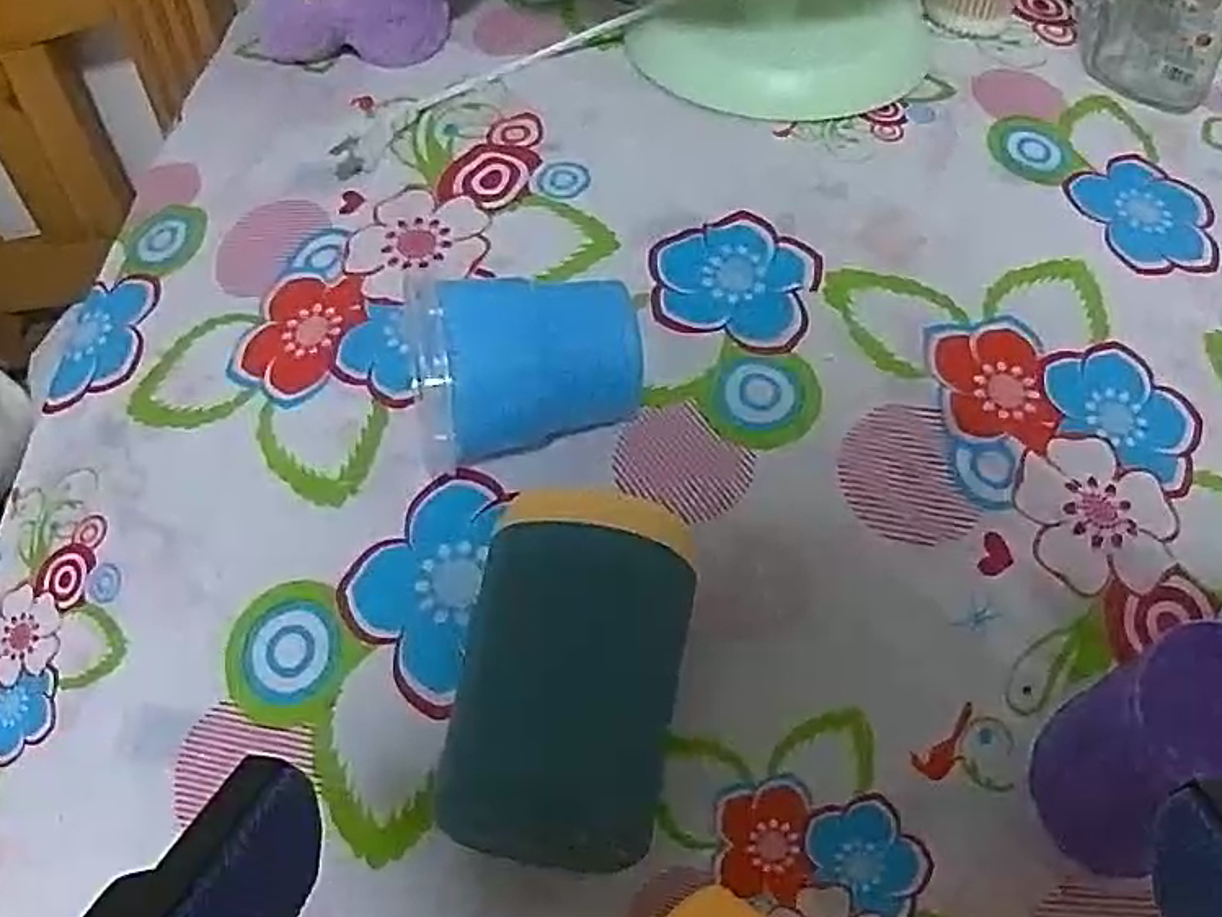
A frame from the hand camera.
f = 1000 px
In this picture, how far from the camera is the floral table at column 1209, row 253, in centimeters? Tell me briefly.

About 46.5 cm.

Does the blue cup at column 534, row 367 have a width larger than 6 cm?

Yes.

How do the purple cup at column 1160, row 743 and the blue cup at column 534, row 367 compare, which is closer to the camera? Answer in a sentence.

The purple cup is nearer.

